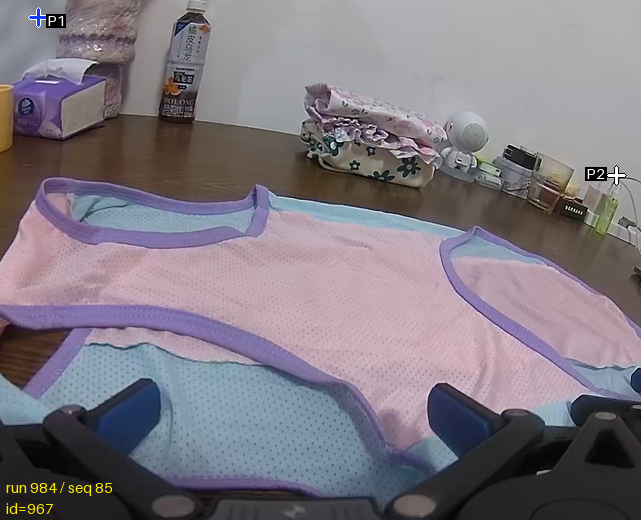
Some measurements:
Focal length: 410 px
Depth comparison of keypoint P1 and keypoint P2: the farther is keypoint P2.
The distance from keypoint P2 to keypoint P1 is 1.378 m.
